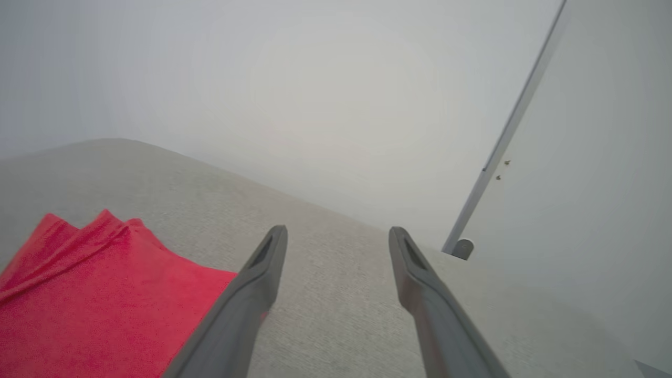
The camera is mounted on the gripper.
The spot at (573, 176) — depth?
~467 mm
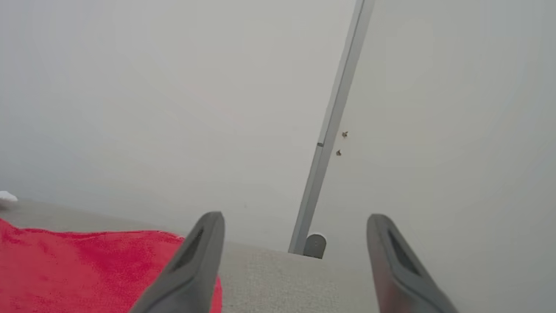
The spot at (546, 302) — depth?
~721 mm
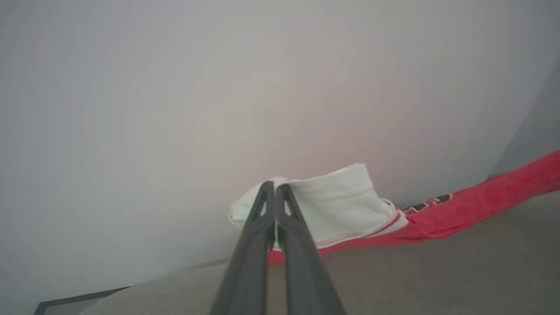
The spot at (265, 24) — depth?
~260 mm
